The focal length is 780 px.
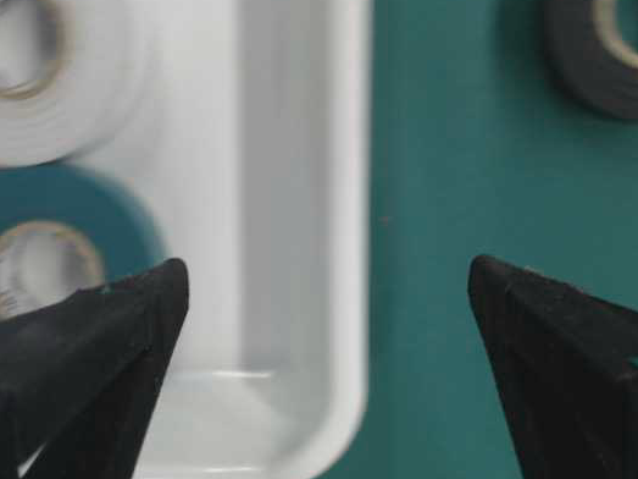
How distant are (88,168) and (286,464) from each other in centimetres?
11.8

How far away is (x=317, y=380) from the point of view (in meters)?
0.23

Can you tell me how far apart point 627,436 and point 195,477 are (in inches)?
6.21

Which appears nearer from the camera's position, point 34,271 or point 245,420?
point 245,420

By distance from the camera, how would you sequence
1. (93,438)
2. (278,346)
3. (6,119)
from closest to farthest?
(93,438), (6,119), (278,346)

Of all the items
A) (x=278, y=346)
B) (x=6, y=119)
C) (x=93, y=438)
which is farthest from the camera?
(x=278, y=346)

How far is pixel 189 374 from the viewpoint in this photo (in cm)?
26.8

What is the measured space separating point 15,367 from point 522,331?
8.0 centimetres

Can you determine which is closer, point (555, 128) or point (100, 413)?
point (100, 413)

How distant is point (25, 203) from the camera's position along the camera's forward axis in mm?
246

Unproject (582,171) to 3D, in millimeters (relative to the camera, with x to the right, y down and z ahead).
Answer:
(85, -22, 253)

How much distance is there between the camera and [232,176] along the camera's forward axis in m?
0.26

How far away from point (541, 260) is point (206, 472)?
0.12 m

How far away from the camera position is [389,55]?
9.94 inches

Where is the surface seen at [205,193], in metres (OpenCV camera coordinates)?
(-0.038, -0.015, 0.263)

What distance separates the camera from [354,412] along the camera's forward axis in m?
0.22

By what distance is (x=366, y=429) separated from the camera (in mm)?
265

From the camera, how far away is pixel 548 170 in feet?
0.83

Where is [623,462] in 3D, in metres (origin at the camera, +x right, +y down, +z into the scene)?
(0.039, 0.028, 0.100)

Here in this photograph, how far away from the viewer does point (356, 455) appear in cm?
26.6

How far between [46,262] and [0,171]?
0.112 feet

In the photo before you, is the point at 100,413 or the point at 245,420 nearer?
the point at 100,413

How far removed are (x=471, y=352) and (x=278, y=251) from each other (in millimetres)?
73
